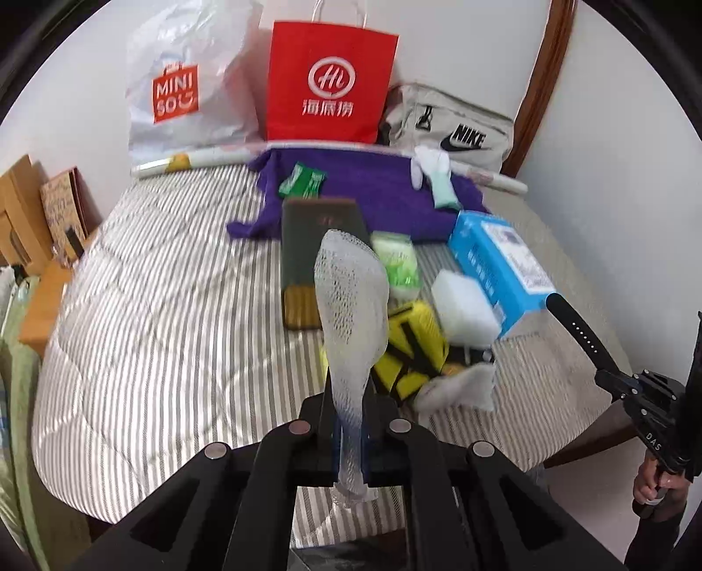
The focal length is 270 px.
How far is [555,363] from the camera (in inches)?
10.35

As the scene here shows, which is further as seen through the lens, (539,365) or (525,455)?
(539,365)

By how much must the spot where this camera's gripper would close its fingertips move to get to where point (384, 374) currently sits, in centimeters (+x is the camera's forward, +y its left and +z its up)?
(7.4, -3.0, -1.9)

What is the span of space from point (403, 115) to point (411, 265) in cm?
40.4

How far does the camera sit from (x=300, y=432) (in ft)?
0.244

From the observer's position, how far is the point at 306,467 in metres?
0.065

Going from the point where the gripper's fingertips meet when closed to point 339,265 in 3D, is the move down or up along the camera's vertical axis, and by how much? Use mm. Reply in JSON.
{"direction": "up", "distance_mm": 49}

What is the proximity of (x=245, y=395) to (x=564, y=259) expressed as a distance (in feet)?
2.028

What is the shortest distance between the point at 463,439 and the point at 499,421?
0.048 meters

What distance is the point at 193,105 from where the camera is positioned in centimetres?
29.0

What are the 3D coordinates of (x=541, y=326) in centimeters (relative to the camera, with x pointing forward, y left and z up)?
(26.5, -23.7, -2.5)

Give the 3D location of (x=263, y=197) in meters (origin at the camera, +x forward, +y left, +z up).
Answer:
(0.351, 0.119, 0.153)

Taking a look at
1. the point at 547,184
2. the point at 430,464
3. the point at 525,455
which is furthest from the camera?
the point at 547,184

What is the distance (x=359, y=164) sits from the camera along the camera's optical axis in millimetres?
424

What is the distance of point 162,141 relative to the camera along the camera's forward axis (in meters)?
0.322

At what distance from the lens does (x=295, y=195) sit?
320mm

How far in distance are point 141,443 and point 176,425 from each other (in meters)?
0.039

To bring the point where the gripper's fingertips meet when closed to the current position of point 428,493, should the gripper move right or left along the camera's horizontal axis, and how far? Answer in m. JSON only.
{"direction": "right", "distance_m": 0.020}

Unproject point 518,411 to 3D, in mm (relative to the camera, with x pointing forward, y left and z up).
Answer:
(218, -175, -108)

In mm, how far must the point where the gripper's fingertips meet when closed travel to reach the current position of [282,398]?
92

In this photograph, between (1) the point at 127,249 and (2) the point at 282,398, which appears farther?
(1) the point at 127,249

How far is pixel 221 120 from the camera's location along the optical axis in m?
0.342

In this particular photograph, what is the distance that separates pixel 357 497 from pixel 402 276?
21.4cm

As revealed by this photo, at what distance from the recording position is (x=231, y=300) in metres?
0.244

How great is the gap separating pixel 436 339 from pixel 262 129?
1.684ft

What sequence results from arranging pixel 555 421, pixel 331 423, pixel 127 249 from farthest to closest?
pixel 127 249, pixel 555 421, pixel 331 423

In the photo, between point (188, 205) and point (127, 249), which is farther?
point (188, 205)
